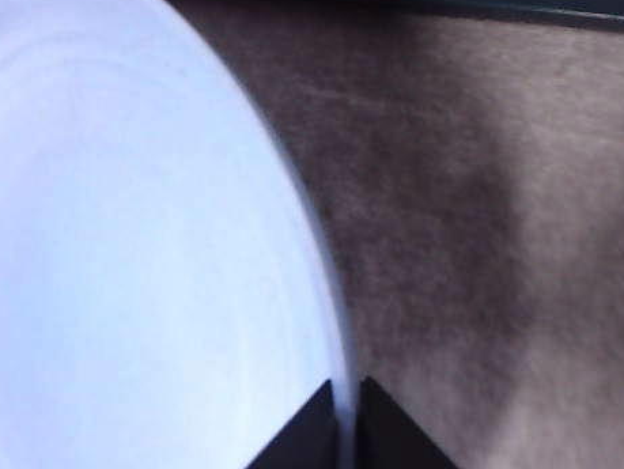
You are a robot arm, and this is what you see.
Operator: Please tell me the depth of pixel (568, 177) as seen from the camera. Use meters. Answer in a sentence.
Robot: The camera sees pixel (568, 177) at a depth of 0.134 m.
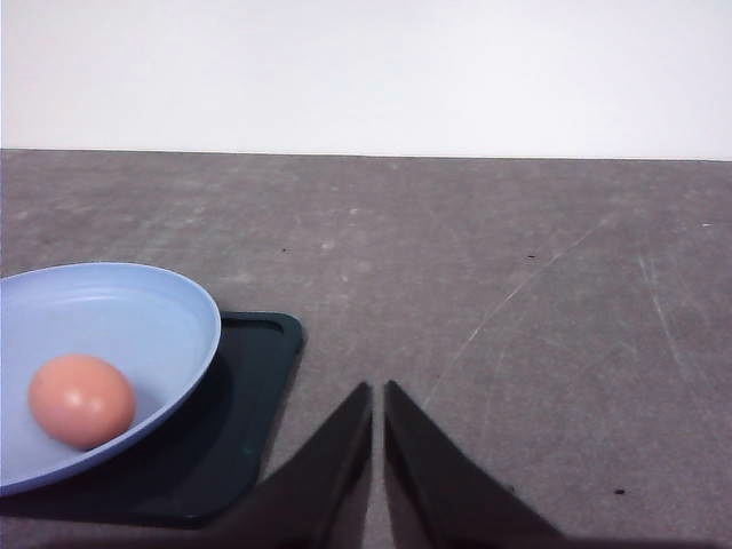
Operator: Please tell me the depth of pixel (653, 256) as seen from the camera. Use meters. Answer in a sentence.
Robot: The camera sees pixel (653, 256) at a depth of 0.473 m.
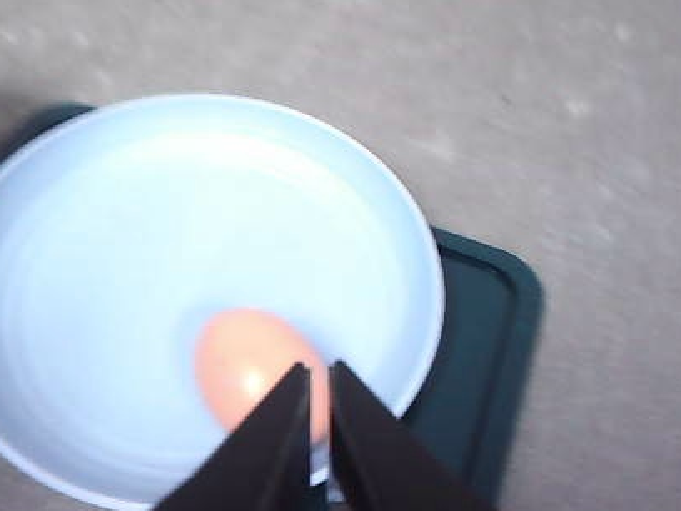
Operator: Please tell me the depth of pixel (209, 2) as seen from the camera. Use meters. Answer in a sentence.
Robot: The camera sees pixel (209, 2) at a depth of 0.473 m.
